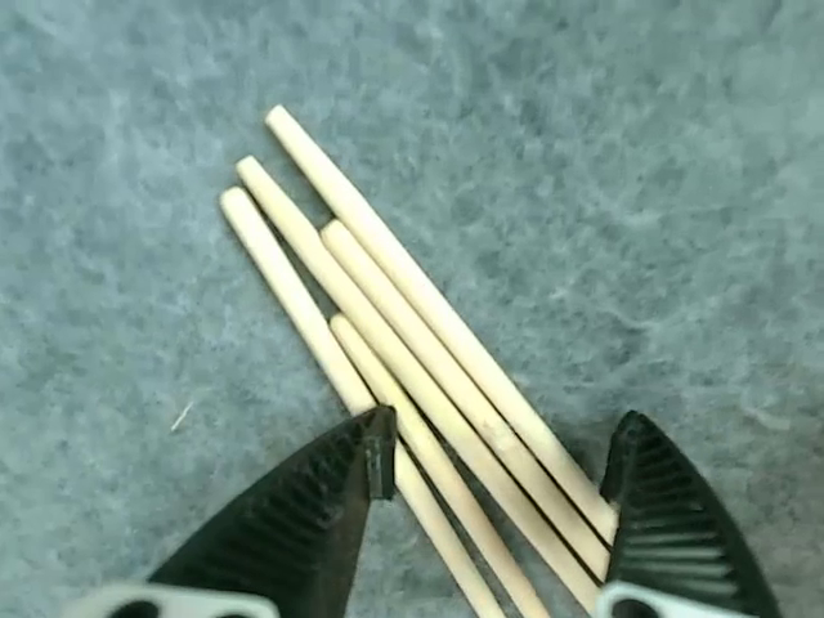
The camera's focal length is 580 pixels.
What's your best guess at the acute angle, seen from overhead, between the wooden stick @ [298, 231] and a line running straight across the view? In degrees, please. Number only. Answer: 53
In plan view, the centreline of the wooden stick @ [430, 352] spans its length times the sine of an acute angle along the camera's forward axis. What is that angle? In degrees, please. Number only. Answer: 51
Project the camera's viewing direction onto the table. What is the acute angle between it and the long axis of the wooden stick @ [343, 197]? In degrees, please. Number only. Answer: 42
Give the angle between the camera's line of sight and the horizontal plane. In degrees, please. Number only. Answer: 69
